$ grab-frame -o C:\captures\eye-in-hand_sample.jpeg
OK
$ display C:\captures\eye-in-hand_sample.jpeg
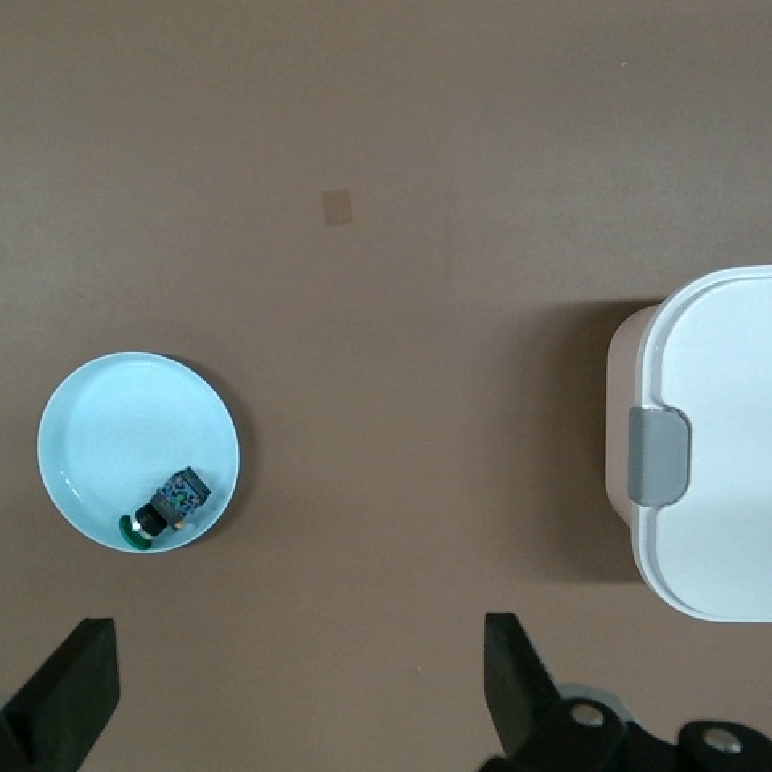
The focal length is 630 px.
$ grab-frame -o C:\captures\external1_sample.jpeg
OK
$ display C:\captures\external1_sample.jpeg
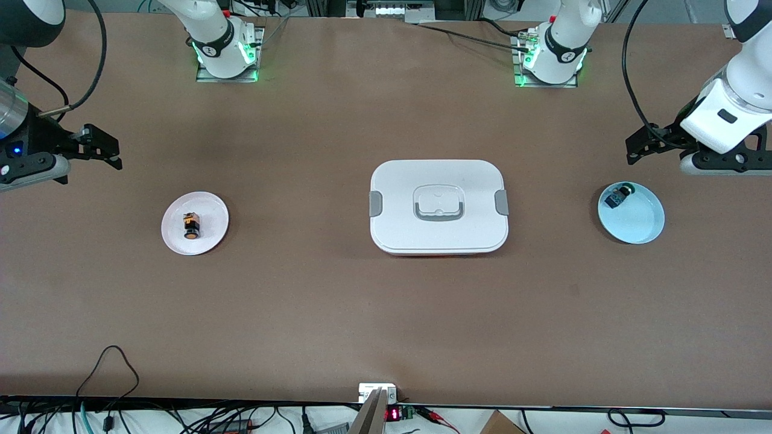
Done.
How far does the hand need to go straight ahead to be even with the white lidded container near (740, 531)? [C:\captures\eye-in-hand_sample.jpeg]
23.8 cm
